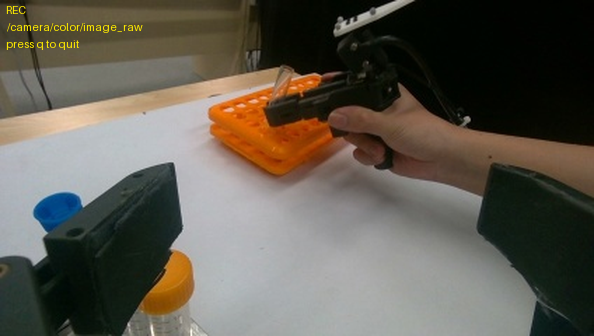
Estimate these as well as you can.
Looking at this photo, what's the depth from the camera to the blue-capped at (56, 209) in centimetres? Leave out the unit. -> 12.7
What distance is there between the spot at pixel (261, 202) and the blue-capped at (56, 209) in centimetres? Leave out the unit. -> 21.1
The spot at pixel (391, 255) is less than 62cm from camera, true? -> yep
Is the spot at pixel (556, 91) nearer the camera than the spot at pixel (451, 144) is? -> nope
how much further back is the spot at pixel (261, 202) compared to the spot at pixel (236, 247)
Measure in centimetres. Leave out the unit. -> 5.2
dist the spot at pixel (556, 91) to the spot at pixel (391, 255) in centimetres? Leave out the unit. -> 85.5
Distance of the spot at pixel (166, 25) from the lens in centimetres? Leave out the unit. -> 151.1
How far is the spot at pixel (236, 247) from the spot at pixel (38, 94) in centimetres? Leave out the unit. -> 152.4
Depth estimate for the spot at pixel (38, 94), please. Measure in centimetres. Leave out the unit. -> 130.1
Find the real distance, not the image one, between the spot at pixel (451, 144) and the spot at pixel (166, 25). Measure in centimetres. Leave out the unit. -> 161.6
